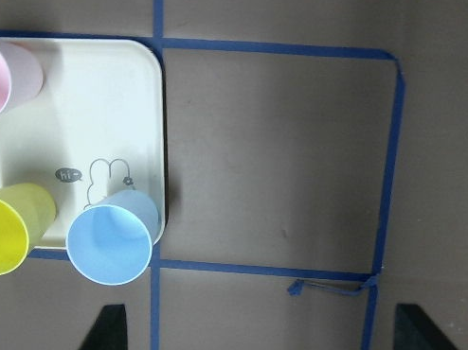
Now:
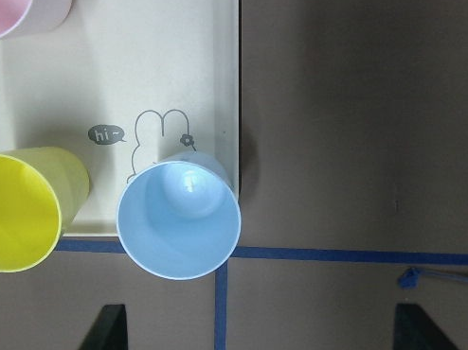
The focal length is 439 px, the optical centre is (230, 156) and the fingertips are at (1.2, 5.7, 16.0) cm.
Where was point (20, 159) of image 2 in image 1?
[1, 199]
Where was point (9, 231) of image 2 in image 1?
out of view
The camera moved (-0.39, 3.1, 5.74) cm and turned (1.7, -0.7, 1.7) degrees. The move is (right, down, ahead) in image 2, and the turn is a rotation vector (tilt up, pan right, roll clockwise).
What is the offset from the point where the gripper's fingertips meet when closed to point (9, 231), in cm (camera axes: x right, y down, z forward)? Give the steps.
In image 1: out of view, so can't triangulate
Estimated depth ~ 30.7 cm
Right of the camera = (x - centre x) * depth / focal length = (9 - 230) * 30.7 / 439 = -15.5 cm
Down from the camera = (y - centre y) * depth / focal length = (231 - 156) * 30.7 / 439 = 5.2 cm
From the fingertips = (right, down, depth) - fingertips = (-15.5, 5.2, 30.7) - (1.2, 5.7, 16.0) = (-16.7, -0.5, 14.7) cm
If I closed now, would that point be between the fingertips? no
